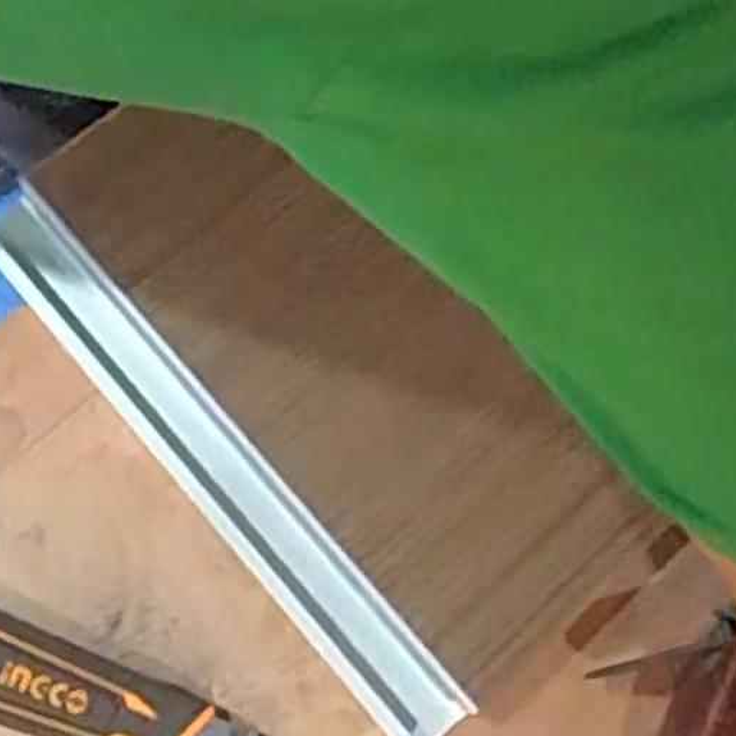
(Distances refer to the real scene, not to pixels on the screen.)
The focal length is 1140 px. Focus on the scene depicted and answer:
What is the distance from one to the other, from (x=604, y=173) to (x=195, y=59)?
91 millimetres

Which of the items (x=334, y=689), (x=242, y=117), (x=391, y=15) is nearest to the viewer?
(x=391, y=15)

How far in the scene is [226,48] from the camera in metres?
0.234

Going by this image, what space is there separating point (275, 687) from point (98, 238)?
0.730 ft

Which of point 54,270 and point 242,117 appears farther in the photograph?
point 54,270

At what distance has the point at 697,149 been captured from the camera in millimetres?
210

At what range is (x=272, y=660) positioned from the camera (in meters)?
0.512

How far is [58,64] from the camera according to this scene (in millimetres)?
269

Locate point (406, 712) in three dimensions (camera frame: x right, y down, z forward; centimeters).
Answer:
(1.7, 14.9, 50.2)

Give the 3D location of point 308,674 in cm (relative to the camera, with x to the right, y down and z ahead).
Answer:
(-2.6, 13.5, 51.0)

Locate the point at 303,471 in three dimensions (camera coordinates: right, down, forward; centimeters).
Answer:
(-3.0, 4.7, 52.1)

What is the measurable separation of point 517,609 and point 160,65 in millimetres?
335

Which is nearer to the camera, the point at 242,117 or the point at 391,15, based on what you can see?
the point at 391,15

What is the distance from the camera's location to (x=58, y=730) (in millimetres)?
486

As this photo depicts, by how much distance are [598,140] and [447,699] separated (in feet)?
1.132

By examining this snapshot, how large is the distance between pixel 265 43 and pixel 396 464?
12.67 inches

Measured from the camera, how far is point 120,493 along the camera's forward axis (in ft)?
1.727

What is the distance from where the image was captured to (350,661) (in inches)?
19.77

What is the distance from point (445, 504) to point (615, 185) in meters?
0.318

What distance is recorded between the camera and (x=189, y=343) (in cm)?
53.1

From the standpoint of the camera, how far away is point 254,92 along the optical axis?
9.73 inches

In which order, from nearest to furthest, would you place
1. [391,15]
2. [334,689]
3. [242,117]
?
[391,15], [242,117], [334,689]

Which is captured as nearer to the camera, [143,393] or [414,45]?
[414,45]
